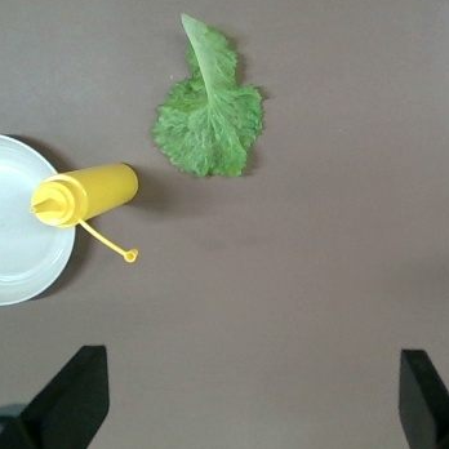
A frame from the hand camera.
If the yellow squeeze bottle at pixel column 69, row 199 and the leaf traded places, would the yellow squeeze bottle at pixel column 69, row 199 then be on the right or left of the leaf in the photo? right
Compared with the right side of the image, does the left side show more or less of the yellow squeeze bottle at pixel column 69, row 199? more
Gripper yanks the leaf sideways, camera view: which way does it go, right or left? right
